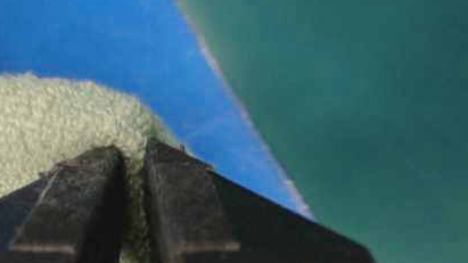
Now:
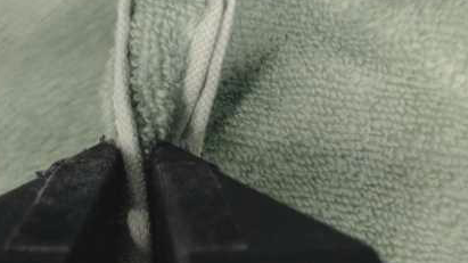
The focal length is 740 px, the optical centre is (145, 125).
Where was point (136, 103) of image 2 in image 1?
moved
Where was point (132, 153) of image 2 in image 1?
moved
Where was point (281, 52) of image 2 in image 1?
out of view
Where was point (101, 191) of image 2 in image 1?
on the gripper
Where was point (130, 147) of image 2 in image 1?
moved
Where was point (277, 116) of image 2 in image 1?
out of view
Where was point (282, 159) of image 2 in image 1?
out of view
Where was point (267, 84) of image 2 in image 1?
out of view
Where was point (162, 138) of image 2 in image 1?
moved
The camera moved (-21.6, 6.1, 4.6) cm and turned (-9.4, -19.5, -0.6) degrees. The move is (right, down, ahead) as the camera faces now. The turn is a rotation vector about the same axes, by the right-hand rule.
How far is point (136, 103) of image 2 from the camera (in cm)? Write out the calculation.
Match in image 1: it moved, so can't triangulate
Estimated depth ≈ 14.9 cm
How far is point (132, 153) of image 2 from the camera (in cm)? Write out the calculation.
Match in image 1: it moved, so can't triangulate
Estimated depth ≈ 14.1 cm
